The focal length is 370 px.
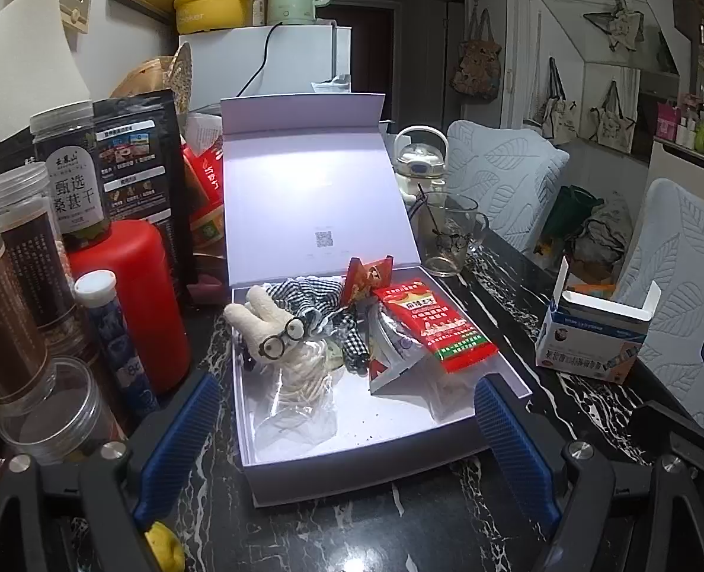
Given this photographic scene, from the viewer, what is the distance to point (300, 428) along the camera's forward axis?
29.2 centimetres

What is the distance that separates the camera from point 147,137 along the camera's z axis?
0.321 meters

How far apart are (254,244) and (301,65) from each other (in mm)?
781

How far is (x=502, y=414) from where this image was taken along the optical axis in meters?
0.093

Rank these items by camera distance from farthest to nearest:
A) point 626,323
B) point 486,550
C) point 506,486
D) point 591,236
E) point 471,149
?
point 591,236
point 471,149
point 626,323
point 506,486
point 486,550

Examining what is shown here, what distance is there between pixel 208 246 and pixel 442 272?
0.327 m

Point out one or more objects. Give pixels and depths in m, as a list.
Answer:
- dark pouch (138, 171): 0.323 m
- smaller orange-red packet (366, 277): 0.375 m
- checked cloth (322, 301): 0.365 m
- red canister (132, 301): 0.256 m
- red snack packet (434, 328): 0.320 m
- small yellow fruit (168, 550): 0.154 m

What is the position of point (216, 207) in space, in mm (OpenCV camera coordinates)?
(-160, -93, 403)

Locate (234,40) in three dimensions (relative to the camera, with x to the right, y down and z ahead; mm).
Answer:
(-330, -694, 819)

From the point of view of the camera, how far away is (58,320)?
18.8 cm

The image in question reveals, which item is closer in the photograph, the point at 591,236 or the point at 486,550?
the point at 486,550

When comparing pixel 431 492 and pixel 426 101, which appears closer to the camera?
pixel 431 492

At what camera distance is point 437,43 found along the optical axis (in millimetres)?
2755

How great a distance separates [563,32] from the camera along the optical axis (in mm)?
1557

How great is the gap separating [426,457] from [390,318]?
142mm

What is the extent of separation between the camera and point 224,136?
1.451 ft

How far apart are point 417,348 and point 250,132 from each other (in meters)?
0.356

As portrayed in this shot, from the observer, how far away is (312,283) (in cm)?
37.2
